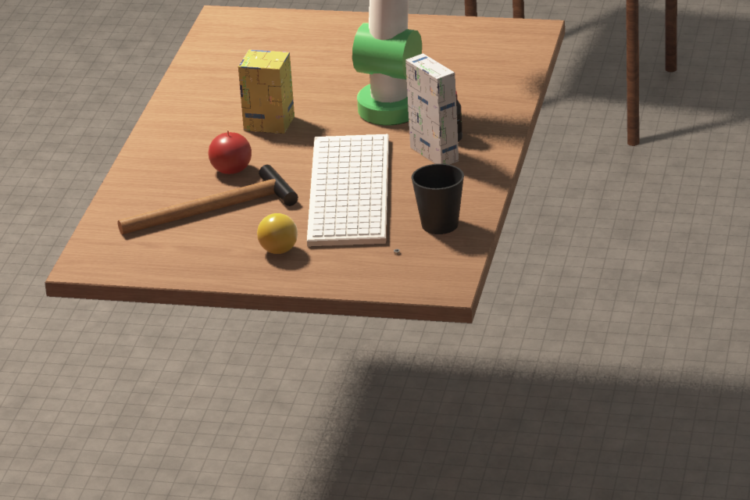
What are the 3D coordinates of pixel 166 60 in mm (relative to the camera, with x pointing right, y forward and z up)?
(-519, 6898, 471)

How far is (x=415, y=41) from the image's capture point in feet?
16.04

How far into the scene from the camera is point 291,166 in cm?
480.9

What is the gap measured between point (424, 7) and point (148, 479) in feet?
6.90

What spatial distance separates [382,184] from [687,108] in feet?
6.48

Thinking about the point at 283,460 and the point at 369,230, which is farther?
the point at 283,460

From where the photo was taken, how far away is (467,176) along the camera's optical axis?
15.567 ft

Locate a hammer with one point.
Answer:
(214, 201)

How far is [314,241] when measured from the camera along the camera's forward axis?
179.66 inches

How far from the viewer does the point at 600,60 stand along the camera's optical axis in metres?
6.77

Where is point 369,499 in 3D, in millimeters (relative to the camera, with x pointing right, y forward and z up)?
(-11, 5257, -473)

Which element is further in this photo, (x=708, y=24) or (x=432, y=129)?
(x=708, y=24)

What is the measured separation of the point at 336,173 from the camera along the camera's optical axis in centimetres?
474.4

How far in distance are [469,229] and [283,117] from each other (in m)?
0.48

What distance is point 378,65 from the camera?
15.994 ft

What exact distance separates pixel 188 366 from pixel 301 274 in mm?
1239

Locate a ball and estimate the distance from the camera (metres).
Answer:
(277, 233), 4.514 metres

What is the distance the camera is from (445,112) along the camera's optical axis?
4.73 metres
